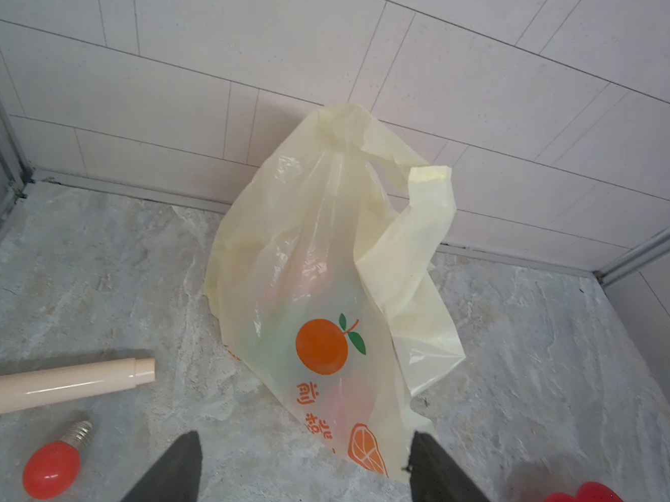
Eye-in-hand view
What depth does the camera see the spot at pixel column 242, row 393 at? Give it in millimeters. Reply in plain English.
The camera is separated from the spot at pixel column 242, row 393 by 405 mm.
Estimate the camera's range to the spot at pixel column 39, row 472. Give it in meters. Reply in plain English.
The spot at pixel column 39, row 472 is at a depth of 0.275 m.
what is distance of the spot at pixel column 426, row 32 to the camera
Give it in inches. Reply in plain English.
Looking through the camera, the spot at pixel column 426, row 32 is about 16.3 in away.
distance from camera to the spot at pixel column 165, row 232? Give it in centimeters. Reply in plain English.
The spot at pixel column 165, row 232 lies at roughly 47.7 cm from the camera.
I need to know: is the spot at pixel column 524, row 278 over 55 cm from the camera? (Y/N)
Y
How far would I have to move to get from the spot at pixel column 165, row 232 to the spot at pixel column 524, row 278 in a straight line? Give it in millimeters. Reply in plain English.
Straight-line distance, the spot at pixel column 165, row 232 to the spot at pixel column 524, row 278: 670 mm.
